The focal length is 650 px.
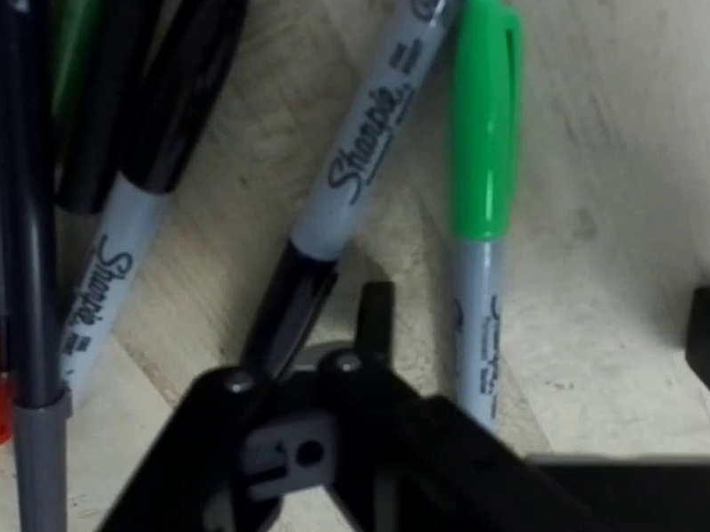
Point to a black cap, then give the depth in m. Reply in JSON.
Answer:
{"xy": [294, 307], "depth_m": 0.157}

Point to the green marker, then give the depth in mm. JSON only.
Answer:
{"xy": [484, 119], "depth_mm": 127}

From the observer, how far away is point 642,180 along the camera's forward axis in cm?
14.1

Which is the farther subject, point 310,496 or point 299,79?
point 310,496

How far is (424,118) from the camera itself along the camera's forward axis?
0.142m

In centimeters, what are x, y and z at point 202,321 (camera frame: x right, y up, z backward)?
(-3.9, -1.4, -17.7)

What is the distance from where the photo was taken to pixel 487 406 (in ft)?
0.535

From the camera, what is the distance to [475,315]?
150mm

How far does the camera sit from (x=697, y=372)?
15.4 centimetres

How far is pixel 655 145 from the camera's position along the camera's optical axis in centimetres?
13.7

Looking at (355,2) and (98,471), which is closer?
(355,2)

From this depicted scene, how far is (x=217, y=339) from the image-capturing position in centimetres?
18.0

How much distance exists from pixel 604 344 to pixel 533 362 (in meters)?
0.019

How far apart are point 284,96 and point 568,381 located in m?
0.102

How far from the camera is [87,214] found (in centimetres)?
15.4

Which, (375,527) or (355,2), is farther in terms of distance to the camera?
(355,2)

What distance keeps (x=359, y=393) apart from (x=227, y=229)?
0.225 ft

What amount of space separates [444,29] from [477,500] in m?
0.088

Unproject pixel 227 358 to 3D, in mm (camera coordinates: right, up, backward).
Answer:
(-34, -25, -182)
